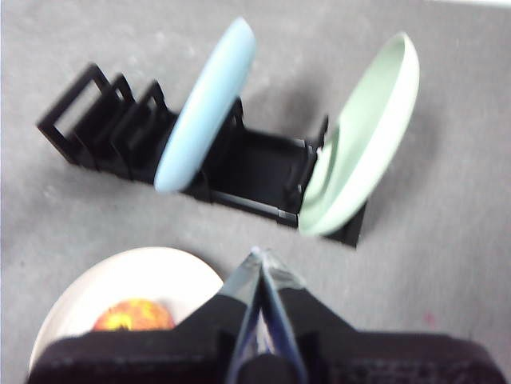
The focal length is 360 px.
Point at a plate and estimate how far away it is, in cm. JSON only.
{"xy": [120, 279], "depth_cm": 39.2}
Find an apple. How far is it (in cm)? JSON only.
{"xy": [133, 315], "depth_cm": 31.1}
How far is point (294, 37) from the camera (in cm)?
59.5
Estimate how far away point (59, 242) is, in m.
0.437
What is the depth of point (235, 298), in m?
0.093
